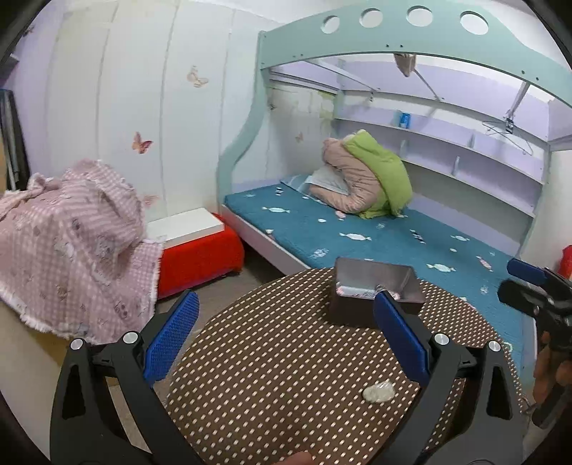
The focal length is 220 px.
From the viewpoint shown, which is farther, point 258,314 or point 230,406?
point 258,314

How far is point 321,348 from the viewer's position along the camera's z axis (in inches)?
10.74

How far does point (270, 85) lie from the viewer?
1.329m

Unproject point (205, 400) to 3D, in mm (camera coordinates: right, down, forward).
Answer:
(-95, 200, 186)

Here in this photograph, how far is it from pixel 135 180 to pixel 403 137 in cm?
189.4

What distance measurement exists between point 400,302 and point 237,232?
1.204m

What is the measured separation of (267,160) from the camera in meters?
1.614

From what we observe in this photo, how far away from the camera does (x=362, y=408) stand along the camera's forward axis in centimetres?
18.7

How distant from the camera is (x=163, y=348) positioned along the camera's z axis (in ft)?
0.223

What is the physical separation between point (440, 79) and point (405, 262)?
1.403 meters

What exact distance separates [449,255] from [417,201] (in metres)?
0.662

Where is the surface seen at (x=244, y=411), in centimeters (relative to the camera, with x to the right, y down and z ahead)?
(-4.7, 20.6, 18.3)

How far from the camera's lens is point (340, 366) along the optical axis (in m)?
0.246

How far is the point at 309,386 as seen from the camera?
0.719 feet

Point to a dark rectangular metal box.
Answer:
[372, 290]

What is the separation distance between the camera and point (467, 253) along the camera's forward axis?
1018 mm

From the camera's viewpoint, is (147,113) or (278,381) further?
(147,113)

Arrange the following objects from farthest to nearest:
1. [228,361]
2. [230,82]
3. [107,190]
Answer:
1. [230,82]
2. [107,190]
3. [228,361]
